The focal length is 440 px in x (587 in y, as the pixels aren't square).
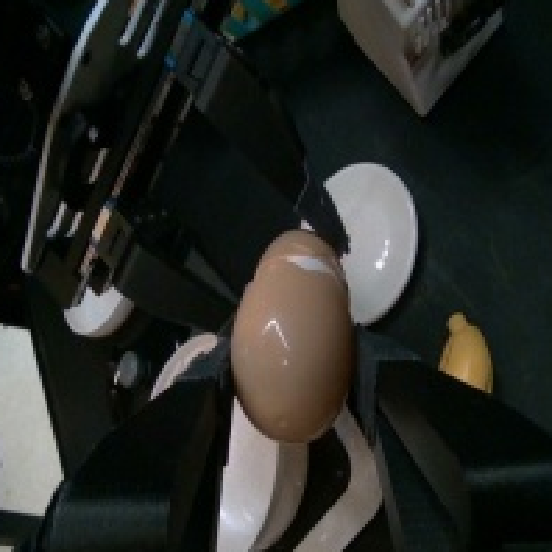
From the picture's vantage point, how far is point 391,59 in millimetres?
329

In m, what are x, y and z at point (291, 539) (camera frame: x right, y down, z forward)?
(0.011, 0.147, 0.319)

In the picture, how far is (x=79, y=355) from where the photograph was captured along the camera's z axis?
57.0 centimetres

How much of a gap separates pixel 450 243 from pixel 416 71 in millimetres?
96

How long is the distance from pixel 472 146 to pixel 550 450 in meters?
0.296

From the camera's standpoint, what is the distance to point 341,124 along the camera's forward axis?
1.317 ft

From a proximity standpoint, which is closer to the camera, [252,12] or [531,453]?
[531,453]

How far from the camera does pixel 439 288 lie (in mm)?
325

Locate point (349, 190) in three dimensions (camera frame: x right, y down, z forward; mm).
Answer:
(62, -53, 372)

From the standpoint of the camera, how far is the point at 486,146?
330 mm

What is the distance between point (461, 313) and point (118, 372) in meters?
0.374

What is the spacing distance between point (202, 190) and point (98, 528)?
427 mm

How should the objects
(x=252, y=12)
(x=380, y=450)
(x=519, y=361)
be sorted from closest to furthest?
(x=380, y=450) < (x=519, y=361) < (x=252, y=12)

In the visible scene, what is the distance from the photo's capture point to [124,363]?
19.63 inches

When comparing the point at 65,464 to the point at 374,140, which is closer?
the point at 374,140

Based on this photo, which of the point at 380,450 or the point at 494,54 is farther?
the point at 494,54

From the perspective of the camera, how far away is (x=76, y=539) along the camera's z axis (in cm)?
6.9

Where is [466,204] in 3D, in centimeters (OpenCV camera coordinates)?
(14.2, -3.9, 32.8)

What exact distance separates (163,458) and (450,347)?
24.8 centimetres

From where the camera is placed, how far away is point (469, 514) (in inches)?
2.79

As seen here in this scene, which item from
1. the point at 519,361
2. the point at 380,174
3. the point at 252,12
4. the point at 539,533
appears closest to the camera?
the point at 539,533

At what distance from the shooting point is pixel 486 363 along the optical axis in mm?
274

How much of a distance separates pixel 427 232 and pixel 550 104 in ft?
0.341
